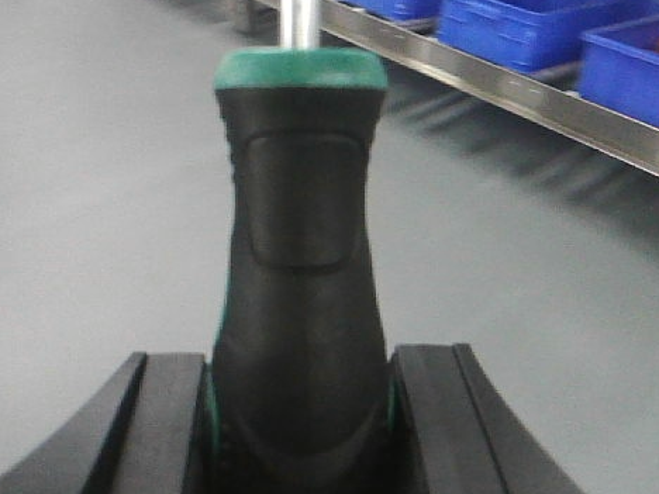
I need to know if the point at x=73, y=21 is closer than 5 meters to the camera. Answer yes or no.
yes
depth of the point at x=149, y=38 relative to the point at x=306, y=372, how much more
2.81 meters
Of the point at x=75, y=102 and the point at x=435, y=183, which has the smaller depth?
the point at x=435, y=183
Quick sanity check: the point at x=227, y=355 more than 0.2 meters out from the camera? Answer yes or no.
no
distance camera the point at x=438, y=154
2.20 meters
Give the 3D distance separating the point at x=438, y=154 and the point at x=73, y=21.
1.85 meters
